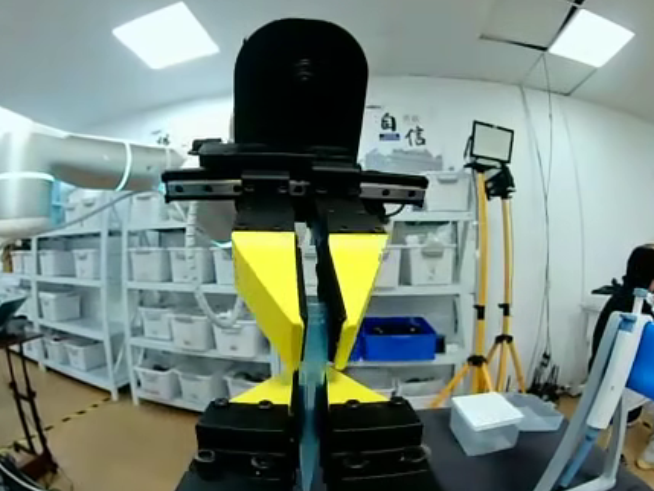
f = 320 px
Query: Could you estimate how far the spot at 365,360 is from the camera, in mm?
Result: About 1723 mm
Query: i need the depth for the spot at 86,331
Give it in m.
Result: About 2.037 m
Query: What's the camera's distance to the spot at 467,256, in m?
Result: About 2.120 m
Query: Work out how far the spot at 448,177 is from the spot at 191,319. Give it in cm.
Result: About 176.7 cm
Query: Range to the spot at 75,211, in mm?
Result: About 2170 mm
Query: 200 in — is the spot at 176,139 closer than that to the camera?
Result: Yes
